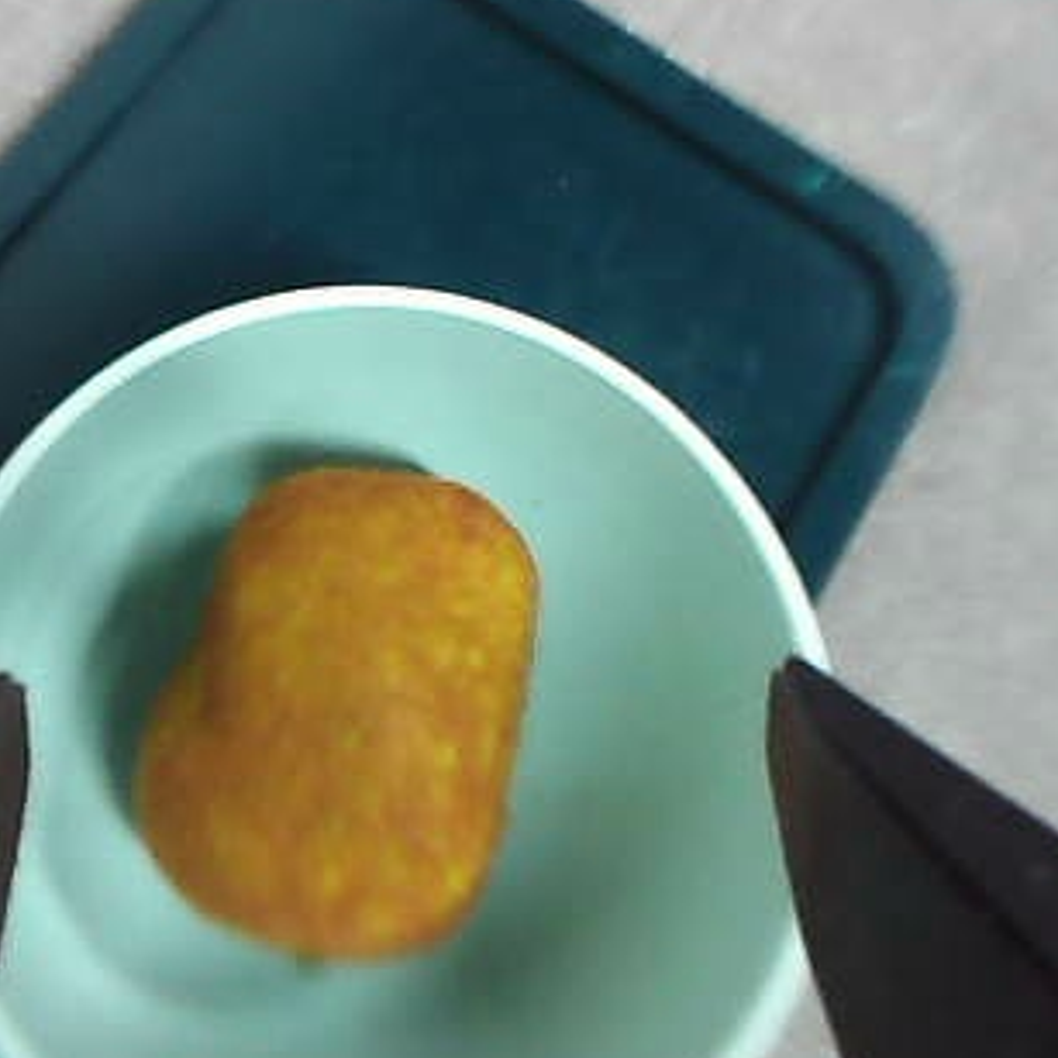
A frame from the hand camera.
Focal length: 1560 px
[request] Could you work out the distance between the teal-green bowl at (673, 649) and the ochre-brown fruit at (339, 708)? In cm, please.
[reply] ~5.6cm
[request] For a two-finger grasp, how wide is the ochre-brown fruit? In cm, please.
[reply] ~5.1cm
